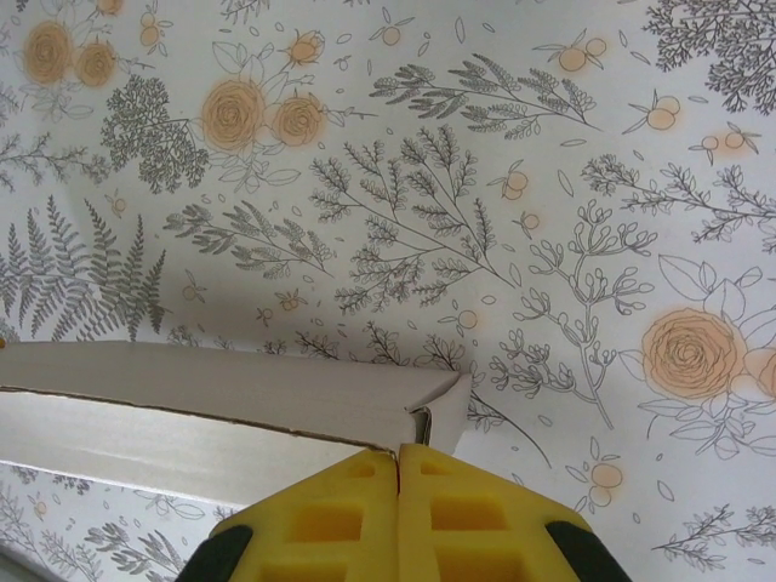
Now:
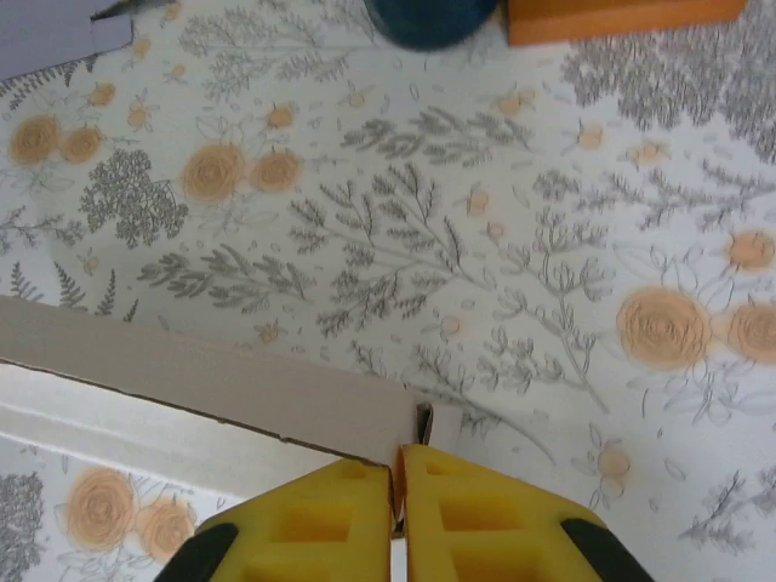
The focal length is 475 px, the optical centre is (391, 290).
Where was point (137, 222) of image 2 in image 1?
[159, 165]
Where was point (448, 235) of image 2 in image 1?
[477, 221]
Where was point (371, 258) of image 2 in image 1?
[394, 237]
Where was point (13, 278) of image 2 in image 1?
[49, 211]
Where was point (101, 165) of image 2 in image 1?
[118, 93]
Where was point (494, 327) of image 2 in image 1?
[512, 328]
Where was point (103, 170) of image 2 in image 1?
[121, 99]
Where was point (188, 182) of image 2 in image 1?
[207, 124]
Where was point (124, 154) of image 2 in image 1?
[140, 82]
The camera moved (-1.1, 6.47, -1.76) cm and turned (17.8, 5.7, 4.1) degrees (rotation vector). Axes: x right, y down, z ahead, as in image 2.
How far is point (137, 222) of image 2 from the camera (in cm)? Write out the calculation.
In image 1: (159, 165)
Lens distortion: small
Corrected for the turn = (159, 165) rotated by (-17.8, -5.7, -4.1) degrees = (101, 332)
Parallax in y = 332 − 222 = 110 px
Pixels from centre = 332 − 290 = 42 px
Depth = (focal length × move down − pixels from centre × move ahead) / parallax = (475 × 6.47 − 42 × (-1.76)) / 110 = (3073.25 − (-73.92)) / 110 = 3147.17 / 110 = 28.6 cm
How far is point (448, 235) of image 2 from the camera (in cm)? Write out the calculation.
In image 1: (477, 221)
Lens distortion: small
Corrected for the turn = (477, 221) rotated by (-17.8, -5.7, -4.1) degrees = (429, 365)
Parallax in y = 365 − 235 = 130 px
Pixels from centre = 365 − 290 = 75 px
Depth = (focal length × move down − pixels from centre × move ahead) / parallax = (475 × 6.47 − 75 × (-1.76)) / 130 = (3073.25 − (-132)) / 130 = 3205.25 / 130 = 24.7 cm
